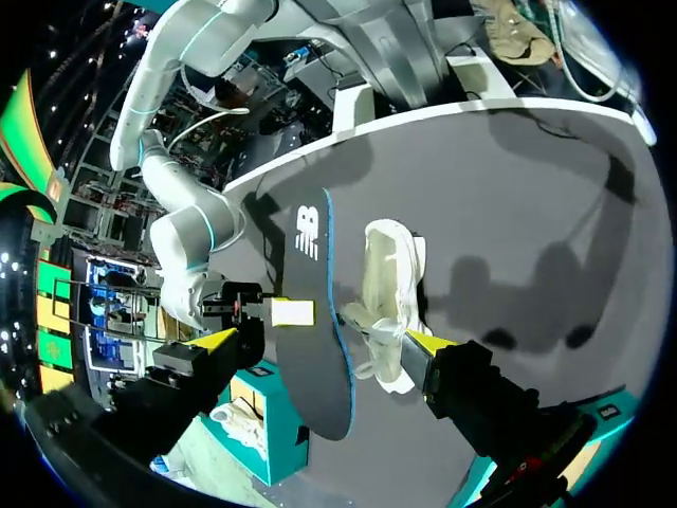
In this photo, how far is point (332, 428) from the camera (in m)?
0.168

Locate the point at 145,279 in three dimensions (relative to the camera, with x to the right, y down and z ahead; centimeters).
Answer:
(-343.0, 48.9, 307.2)

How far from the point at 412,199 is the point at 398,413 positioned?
1.390ft

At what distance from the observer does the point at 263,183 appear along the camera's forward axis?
0.739 m

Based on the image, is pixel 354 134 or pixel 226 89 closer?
pixel 354 134

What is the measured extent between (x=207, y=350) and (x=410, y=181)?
0.453m

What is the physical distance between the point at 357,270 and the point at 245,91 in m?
4.159

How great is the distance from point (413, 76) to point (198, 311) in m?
0.854

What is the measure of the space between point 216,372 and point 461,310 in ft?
1.210

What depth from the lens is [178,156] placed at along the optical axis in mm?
1809

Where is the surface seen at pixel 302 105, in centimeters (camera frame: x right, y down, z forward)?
(-28.8, -147.2, 186.5)

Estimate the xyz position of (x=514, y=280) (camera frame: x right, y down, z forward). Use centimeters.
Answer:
(30.5, 4.6, 27.7)

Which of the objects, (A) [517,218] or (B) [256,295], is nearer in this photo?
(B) [256,295]

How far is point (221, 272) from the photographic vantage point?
2.577 feet

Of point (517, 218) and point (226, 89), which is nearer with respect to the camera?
point (517, 218)

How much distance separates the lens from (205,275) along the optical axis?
0.307 metres

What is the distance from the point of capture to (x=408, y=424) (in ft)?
1.037

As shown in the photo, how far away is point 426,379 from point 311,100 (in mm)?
2365

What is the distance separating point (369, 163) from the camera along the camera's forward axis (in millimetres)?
495

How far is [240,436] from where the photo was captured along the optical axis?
1.359 ft

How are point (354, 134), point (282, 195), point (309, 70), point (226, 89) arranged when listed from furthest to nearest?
1. point (226, 89)
2. point (309, 70)
3. point (282, 195)
4. point (354, 134)

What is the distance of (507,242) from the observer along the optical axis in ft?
0.971

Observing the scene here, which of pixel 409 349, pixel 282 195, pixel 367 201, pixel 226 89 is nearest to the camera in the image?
pixel 409 349
